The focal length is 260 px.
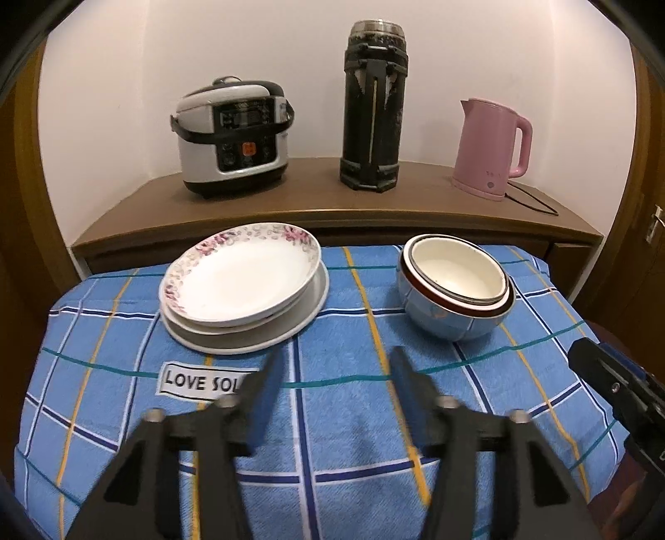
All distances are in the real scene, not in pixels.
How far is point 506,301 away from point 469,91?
770mm

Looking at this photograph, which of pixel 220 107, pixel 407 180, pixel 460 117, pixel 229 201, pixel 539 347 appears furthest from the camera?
pixel 460 117

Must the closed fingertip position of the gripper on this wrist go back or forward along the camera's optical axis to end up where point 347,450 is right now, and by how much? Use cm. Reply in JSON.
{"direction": "forward", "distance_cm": 2.6}

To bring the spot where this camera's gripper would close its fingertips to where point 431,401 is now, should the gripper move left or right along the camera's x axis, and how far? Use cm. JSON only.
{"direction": "right", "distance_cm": 3.4}

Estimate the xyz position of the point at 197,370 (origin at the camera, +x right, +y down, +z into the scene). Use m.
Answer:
(-0.123, 0.076, 0.197)

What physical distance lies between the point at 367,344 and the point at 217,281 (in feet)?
0.622

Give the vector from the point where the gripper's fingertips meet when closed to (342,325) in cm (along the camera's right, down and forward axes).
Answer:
(0.8, 0.5, 11.8)

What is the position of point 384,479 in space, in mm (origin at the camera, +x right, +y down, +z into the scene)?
(34, 134, 138)

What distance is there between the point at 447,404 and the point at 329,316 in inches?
7.43

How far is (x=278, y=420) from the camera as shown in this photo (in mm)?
173

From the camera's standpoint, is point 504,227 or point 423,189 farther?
point 423,189

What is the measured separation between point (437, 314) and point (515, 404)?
0.123 m

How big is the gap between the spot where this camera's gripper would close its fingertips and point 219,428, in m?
0.077

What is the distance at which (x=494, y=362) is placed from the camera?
215mm

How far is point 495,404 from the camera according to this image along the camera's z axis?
17.9 cm

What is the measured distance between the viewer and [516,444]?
50 mm

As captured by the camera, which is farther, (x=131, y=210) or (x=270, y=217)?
(x=131, y=210)

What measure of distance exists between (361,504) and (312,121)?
2.515 ft

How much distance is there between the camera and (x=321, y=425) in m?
0.172

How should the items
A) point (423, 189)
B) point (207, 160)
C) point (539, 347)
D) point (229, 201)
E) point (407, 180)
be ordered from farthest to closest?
point (407, 180) > point (423, 189) > point (229, 201) > point (207, 160) > point (539, 347)

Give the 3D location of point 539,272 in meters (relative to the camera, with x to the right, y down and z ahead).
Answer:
(0.365, -0.024, 0.347)

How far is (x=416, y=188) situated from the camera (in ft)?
1.546

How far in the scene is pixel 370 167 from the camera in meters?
0.399

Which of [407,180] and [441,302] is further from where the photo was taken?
[407,180]

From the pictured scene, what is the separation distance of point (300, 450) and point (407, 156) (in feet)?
2.584

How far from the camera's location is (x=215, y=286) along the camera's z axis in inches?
11.09

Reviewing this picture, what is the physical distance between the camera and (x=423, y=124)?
628mm
